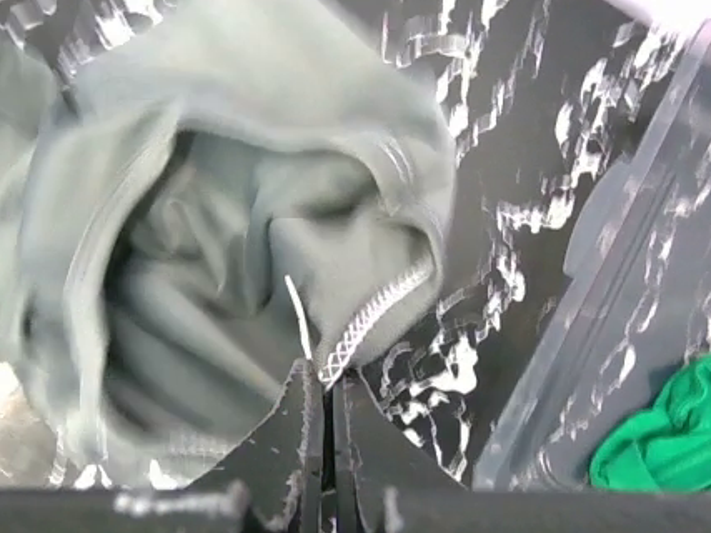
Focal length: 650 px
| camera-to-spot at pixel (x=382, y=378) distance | 454 millimetres |
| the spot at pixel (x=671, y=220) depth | 523 millimetres |
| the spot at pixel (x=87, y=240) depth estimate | 233 millimetres |
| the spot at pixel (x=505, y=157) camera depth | 512 millimetres |
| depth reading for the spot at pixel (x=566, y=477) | 460 millimetres |
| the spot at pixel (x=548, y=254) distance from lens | 499 millimetres |
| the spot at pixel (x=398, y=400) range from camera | 454 millimetres |
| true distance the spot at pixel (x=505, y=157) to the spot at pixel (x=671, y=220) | 143 millimetres |
